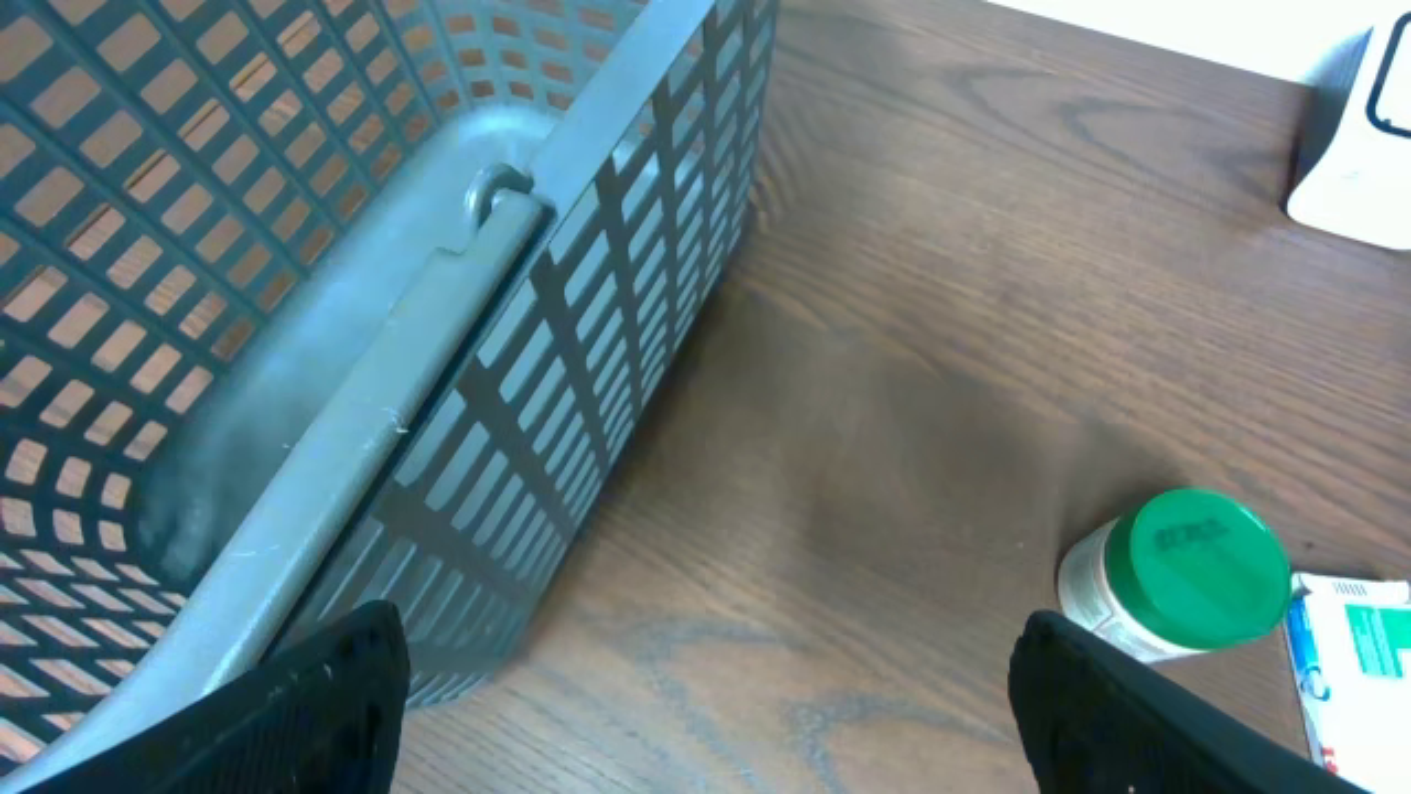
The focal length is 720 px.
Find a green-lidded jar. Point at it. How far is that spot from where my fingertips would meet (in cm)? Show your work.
Where the fingertips would meet: at (703, 652), depth ≈ 9.5 cm
Green-lidded jar: at (1173, 581), depth ≈ 29.7 cm
Ahead = object depth - fingertip depth = 29.7 - 9.5 = 20.2 cm
Right of the fingertips ≈ 19.5 cm
Down from the fingertips ≈ 4.3 cm
Distance = √(ahead² + right² + down²) = √(20.2² + 19.5² + 4.3²) = 28.4 cm
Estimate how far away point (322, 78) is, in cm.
40.9
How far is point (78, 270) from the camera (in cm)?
33.2
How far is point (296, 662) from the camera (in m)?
0.074
